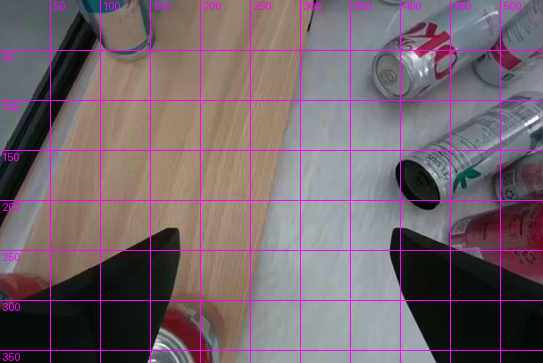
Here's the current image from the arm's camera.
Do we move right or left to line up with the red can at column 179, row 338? Left.
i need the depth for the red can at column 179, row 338 0.144m.
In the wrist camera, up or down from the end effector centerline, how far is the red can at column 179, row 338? 0.057m down.
